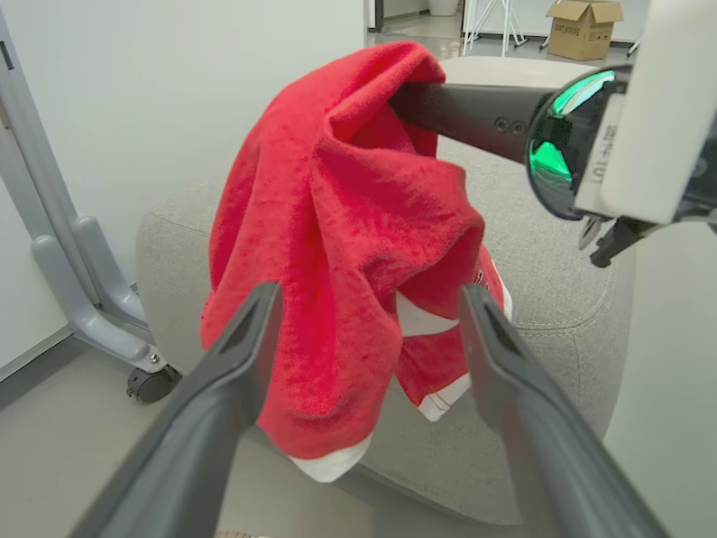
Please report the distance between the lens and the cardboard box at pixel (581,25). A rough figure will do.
Roughly 2811 mm.
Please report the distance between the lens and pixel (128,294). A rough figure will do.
Roughly 778 mm.
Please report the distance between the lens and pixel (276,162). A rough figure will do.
Roughly 146 mm.
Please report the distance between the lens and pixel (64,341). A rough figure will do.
Roughly 801 mm.
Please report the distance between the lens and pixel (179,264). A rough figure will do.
Roughly 488 mm.
